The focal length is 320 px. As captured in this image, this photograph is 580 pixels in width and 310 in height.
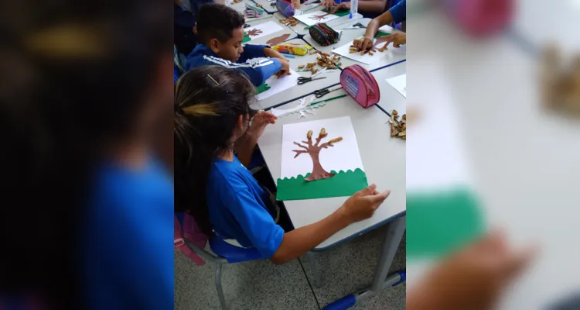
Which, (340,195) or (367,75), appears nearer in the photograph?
(340,195)

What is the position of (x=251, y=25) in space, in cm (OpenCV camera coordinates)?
(-26, -87, 218)

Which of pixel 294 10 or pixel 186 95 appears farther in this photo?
pixel 294 10

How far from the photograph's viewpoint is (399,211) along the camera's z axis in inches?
33.4

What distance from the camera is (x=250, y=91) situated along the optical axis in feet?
3.43

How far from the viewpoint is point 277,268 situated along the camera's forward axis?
5.03 ft

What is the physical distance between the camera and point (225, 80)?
0.91 metres

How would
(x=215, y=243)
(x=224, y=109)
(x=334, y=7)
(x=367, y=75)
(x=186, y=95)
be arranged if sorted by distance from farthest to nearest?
1. (x=334, y=7)
2. (x=367, y=75)
3. (x=215, y=243)
4. (x=224, y=109)
5. (x=186, y=95)

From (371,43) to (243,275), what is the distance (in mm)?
1305

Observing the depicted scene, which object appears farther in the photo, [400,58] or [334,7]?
[334,7]

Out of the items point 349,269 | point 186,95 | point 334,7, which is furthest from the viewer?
point 334,7

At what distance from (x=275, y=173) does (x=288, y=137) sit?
18 centimetres

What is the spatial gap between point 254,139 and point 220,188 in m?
0.39

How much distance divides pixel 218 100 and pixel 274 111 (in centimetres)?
46

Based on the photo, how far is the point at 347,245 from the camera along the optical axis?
1589 millimetres

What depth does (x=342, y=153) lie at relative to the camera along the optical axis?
103cm

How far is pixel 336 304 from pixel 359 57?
114cm

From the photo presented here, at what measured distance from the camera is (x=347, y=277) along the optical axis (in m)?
1.47

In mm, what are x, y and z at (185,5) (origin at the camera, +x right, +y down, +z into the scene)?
(-581, -832, 1807)

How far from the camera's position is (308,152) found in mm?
1062

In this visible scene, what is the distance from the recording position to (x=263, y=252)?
2.79 feet

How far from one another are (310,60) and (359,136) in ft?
2.27

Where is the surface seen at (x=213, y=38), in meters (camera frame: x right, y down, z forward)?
(-0.38, -0.58, 1.61)
